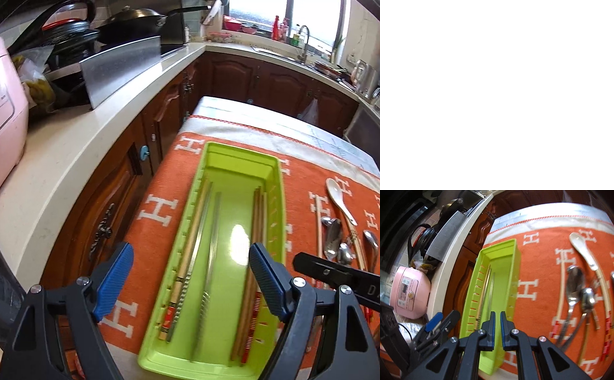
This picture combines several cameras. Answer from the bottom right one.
Which is at less depth: the point at (442, 297) or the point at (471, 263)? Answer in a sentence.
Answer:
Comparing how far the point at (442, 297) and the point at (471, 263) are from the camera, the nearer is the point at (442, 297).
Which is at less depth: the point at (468, 327) or the point at (565, 264)? Answer in a sentence.
Answer:
Comparing how far the point at (468, 327) and the point at (565, 264) are from the camera, the nearer is the point at (565, 264).
Which is at less depth: the point at (484, 294) or the point at (547, 269)? Answer in a sentence.
Answer:
Comparing how far the point at (484, 294) and the point at (547, 269) are from the camera, the nearer is the point at (547, 269).
Work out how far the point at (484, 294) is from the point at (471, 263). I need it in millimetres. Answer in a sentence.
Answer:
Measured point to point, the point at (484, 294) and the point at (471, 263) are 237 mm apart.
Work out how far the point at (511, 315) is from the camera's viewpoint. I need it in millimetres. Answer in a sentence.
Answer:
In this image, the depth of the point at (511, 315) is roughly 169 mm.
What's the 3D distance the point at (442, 297) to the point at (547, 269)? I need it in millimetres. Answer in a sentence.
Answer:
The point at (547, 269) lies at a distance from the point at (442, 297) of about 324 mm.
